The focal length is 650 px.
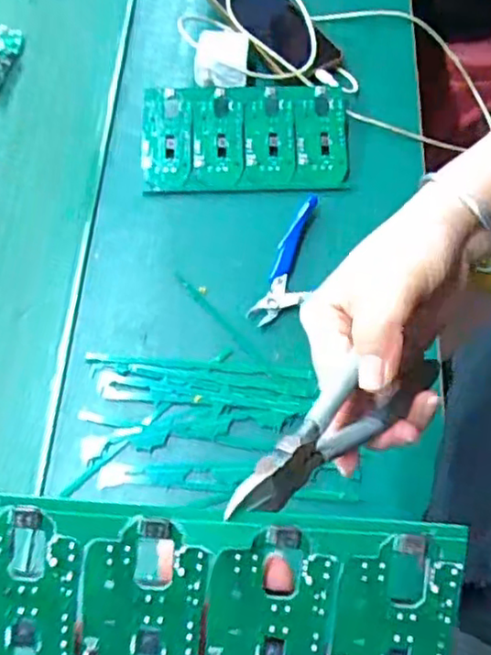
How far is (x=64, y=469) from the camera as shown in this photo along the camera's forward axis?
483 millimetres

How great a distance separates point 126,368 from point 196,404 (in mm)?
63

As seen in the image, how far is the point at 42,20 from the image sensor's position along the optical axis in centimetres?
66.0

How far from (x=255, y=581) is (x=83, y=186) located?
1.442 feet

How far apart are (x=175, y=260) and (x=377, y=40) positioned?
32.8cm

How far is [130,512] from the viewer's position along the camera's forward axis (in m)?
0.24

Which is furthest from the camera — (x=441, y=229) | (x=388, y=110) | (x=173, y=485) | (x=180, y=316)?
(x=388, y=110)

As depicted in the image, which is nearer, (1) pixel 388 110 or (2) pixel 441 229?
(2) pixel 441 229

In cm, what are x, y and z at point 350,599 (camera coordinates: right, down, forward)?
(4.0, 10.3, 25.2)

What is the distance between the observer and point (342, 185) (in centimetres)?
59.0

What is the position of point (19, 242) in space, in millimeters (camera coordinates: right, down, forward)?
(-202, -76, 572)

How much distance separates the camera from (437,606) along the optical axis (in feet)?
0.83

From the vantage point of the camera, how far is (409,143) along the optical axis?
0.62 meters

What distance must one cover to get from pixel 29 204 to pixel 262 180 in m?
0.21

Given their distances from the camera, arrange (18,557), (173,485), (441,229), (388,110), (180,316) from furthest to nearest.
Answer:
(388,110) > (180,316) > (173,485) > (441,229) > (18,557)

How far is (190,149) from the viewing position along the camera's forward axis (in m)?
0.58

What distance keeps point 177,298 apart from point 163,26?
0.31 metres

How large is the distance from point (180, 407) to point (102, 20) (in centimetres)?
42.7

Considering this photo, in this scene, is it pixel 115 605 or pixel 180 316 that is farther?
pixel 180 316

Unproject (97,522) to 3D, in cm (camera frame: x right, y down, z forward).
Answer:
(-5.5, 7.3, 24.4)

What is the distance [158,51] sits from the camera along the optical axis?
25.66 inches

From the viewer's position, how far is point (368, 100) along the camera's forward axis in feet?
2.07

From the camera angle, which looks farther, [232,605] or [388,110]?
[388,110]
